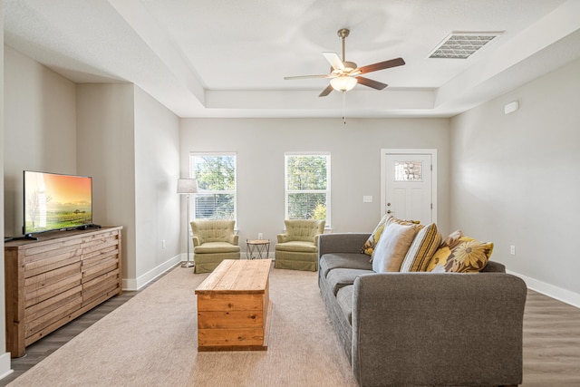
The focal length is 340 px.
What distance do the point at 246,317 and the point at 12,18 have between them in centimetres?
300

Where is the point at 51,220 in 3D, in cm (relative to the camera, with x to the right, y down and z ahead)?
(-230, 26, 323)

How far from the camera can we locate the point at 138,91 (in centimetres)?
438

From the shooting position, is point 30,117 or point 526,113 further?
point 526,113

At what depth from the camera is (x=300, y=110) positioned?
5602mm

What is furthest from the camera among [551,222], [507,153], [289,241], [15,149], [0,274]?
[289,241]

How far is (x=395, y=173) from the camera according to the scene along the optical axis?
6.29 metres

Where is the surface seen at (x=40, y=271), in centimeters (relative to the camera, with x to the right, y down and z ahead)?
(-204, 64, 275)

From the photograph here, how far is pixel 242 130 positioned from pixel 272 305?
3.57 m

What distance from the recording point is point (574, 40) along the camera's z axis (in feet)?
10.1

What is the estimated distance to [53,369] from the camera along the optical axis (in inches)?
91.0

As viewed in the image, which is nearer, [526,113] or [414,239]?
[414,239]

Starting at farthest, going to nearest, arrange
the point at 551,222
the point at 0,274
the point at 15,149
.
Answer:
the point at 551,222 > the point at 15,149 > the point at 0,274

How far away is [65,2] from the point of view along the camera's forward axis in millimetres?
2412

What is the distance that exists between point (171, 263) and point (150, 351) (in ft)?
10.3

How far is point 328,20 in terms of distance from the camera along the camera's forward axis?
3299mm

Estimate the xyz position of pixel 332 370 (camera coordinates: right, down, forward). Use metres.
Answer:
(0.28, 1.19, 2.26)

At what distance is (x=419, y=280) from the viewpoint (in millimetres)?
1896

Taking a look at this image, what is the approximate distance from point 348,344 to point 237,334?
2.77 feet

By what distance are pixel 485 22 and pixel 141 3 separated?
327 centimetres

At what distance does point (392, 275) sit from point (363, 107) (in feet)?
13.6

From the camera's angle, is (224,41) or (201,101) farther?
(201,101)

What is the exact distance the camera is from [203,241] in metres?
5.51
